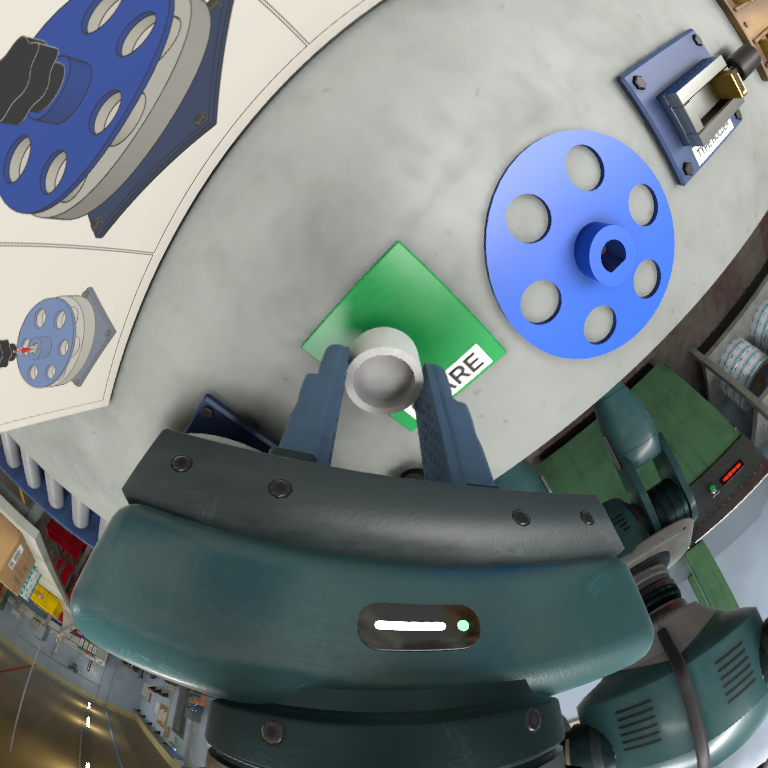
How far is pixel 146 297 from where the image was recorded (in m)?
0.163

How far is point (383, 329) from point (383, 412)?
0.038 meters

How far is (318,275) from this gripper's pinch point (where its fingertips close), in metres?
0.063

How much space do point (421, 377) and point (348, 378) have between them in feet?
0.103

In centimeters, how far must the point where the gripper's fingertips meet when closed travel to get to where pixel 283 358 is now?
6.9

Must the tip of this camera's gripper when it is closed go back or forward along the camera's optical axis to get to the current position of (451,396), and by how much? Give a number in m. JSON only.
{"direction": "back", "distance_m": 0.024}

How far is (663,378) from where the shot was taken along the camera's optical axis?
1.020m

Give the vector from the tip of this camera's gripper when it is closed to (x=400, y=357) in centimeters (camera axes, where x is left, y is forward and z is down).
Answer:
(-0.7, -1.7, -0.6)

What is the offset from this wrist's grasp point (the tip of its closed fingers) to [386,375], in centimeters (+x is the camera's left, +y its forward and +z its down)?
(-0.2, -0.4, 0.1)

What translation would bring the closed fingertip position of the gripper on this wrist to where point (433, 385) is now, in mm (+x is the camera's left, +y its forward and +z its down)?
(-21, -20, 6)

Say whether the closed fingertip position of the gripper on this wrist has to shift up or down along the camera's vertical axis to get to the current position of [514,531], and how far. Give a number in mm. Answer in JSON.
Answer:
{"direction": "down", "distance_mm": 36}

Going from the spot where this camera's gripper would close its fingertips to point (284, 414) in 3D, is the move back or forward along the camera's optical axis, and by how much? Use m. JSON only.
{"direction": "forward", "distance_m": 0.056}

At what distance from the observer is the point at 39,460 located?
0.253 meters

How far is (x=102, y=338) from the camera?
0.151m

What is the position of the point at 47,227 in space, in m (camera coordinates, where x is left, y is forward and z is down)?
(0.144, 0.075, -0.067)

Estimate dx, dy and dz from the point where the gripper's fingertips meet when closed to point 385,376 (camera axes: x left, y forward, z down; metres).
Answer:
(-0.001, -0.003, 0.002)

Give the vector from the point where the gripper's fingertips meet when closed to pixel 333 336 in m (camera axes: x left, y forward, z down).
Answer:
(0.027, 0.024, -0.021)

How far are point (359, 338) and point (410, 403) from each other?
0.125 feet

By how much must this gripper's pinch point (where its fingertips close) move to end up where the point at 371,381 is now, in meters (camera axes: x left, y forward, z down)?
(0.005, -0.002, 0.004)

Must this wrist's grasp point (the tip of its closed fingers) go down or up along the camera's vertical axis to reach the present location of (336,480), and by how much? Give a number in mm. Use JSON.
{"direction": "down", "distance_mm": 24}
